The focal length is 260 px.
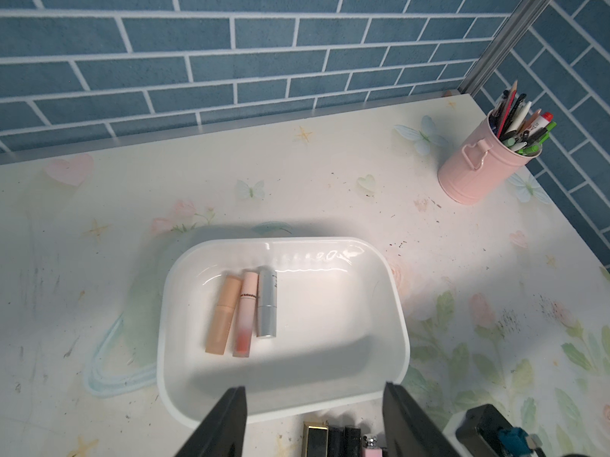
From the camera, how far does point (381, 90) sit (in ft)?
1.813

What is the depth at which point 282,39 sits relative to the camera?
389mm

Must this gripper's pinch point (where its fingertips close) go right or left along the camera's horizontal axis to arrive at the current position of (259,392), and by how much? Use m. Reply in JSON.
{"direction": "left", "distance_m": 0.053}

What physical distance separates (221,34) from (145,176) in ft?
0.672

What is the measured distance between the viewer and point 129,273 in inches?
12.18

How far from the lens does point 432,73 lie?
57.4 centimetres

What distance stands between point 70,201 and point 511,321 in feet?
2.091

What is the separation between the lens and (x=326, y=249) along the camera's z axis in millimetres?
320

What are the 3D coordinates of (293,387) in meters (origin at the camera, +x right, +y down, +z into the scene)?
(-0.013, 0.171, 0.283)

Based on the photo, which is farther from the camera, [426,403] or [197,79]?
[197,79]

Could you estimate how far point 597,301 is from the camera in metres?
0.429

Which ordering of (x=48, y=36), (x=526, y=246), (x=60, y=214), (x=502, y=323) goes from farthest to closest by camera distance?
(x=526, y=246) > (x=502, y=323) > (x=60, y=214) > (x=48, y=36)

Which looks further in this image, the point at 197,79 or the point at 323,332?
the point at 197,79

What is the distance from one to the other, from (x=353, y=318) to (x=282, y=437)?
147 millimetres

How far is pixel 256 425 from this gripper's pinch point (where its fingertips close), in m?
0.227

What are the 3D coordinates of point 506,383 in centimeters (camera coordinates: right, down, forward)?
(28.0, 20.2, 33.2)

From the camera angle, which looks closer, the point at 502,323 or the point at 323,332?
the point at 323,332

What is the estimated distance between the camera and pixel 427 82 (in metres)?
0.589

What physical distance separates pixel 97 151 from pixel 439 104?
64.2 cm

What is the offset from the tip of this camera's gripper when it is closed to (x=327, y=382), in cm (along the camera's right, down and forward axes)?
(2.3, 11.4, 20.0)

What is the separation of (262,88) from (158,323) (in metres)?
0.364

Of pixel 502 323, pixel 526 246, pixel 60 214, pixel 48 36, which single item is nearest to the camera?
pixel 48 36

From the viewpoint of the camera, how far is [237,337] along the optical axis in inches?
11.18

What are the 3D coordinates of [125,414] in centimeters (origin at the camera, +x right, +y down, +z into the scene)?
(-17.8, 17.3, 25.0)

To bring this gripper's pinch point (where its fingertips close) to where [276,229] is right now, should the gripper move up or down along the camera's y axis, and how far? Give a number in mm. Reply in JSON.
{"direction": "up", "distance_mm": 53}

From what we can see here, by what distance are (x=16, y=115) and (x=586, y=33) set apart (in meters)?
0.886

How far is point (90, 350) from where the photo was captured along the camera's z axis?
270 millimetres
